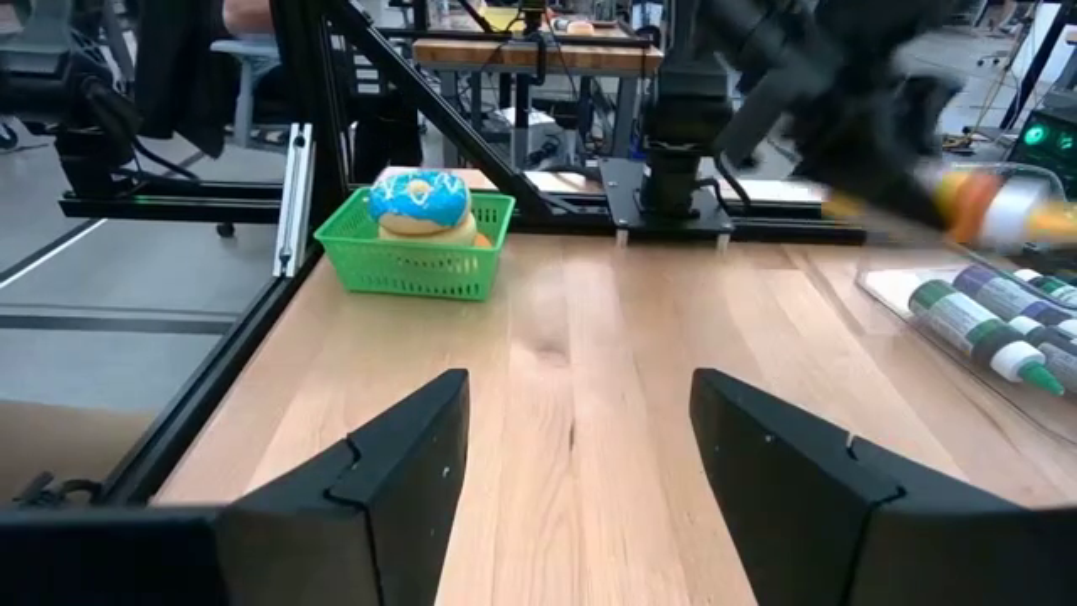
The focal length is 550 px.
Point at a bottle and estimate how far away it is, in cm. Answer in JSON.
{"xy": [948, 312], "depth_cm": 41.2}
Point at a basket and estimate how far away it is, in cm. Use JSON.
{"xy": [382, 266], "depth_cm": 43.9}
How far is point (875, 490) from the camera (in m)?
0.060
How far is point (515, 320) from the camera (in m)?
0.437
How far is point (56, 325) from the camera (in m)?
1.631
